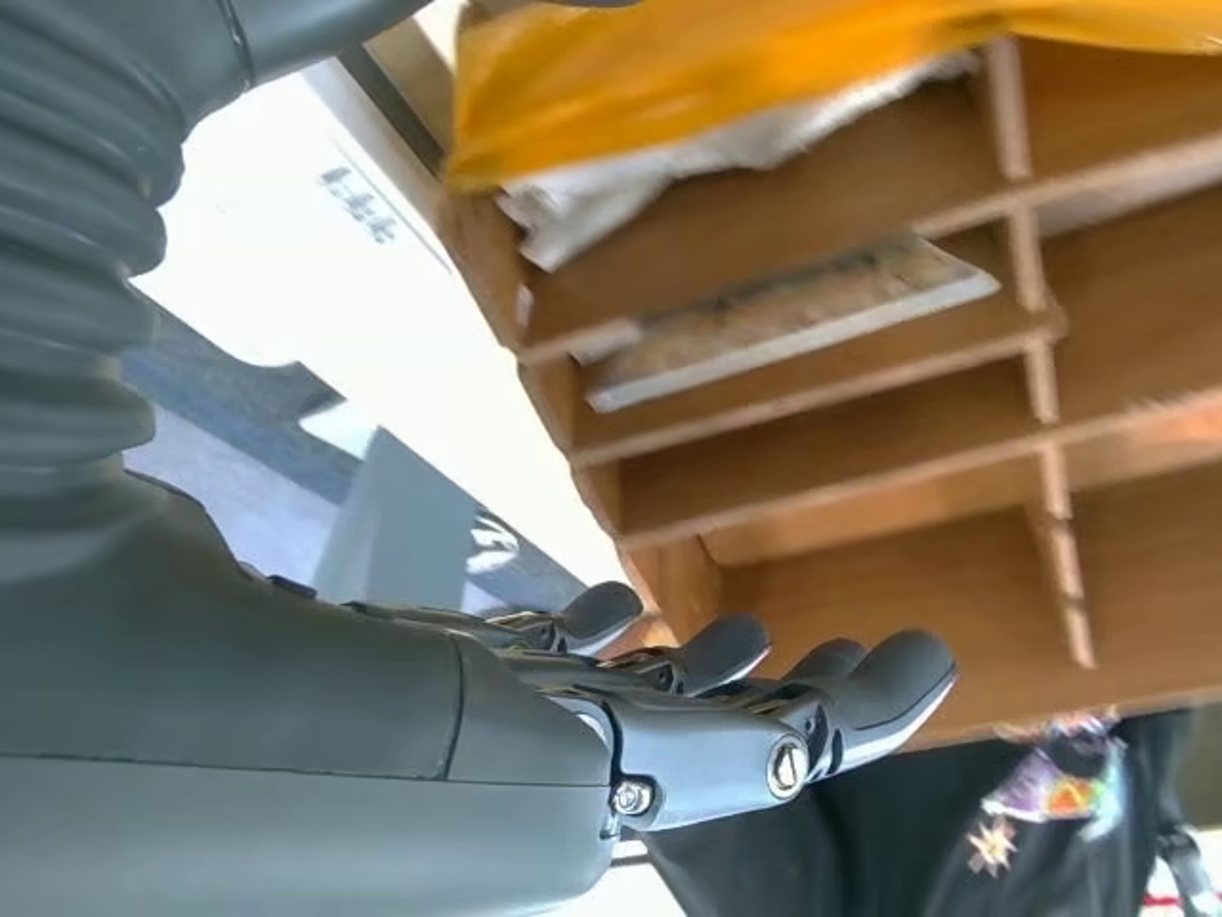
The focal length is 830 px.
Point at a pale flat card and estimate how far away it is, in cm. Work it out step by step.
Pixel: (791, 323)
Edge pixels: (600, 372), (963, 260)
Span in the image = √((963 − 600)² + (372 − 260)²) = 380 px
Physical span ≈ 7.9 cm
Depth = focal length × physical span ÷ span in the image = 830 × 7.9 ÷ 380 = 17.3 cm
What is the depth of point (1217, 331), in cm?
16.8
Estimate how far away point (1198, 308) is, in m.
0.17
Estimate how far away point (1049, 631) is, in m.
0.23
